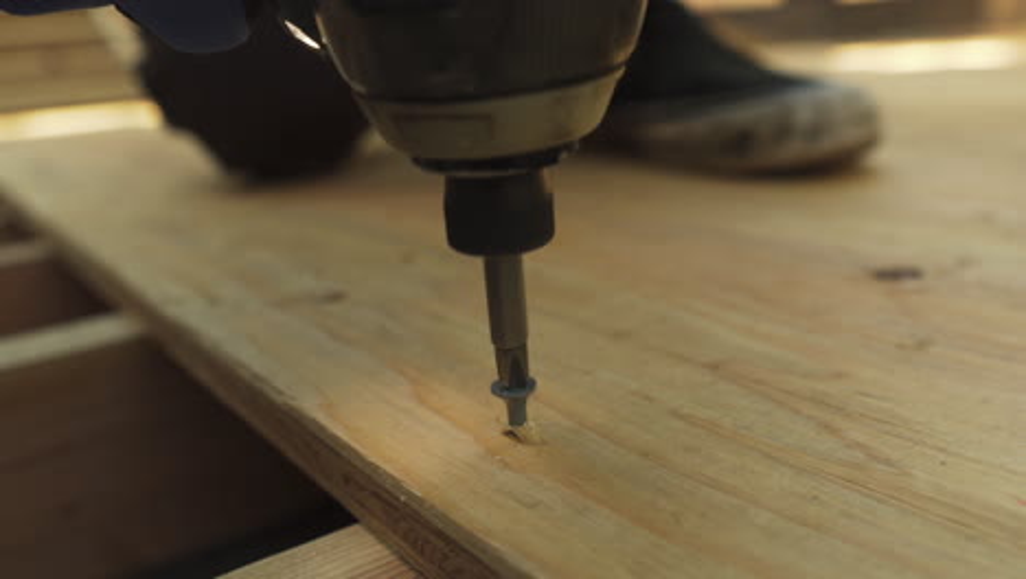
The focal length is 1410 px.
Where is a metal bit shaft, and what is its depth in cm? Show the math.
Position in the image: (509, 334)
Endpoints: (503, 255), (518, 424)
Size in the image = √((518 - 503)² + (424 - 255)²) = 170 px
True size ≈ 3.3 cm
Distance from the camera = focal length × true size / size in the image = 1410 × 3.3 / 170 = 27.4 cm
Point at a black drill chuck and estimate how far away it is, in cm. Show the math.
Position in the image: (498, 213)
Endpoints: (446, 216), (553, 211)
Size in the image = √((553 - 446)² + (216 - 211)²) = 107 px
True size ≈ 2.0 cm
Distance from the camera = focal length × true size / size in the image = 1410 × 2.0 / 107 = 26.4 cm
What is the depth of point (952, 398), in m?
0.31
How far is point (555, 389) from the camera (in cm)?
32.5
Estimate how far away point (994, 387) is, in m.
0.32
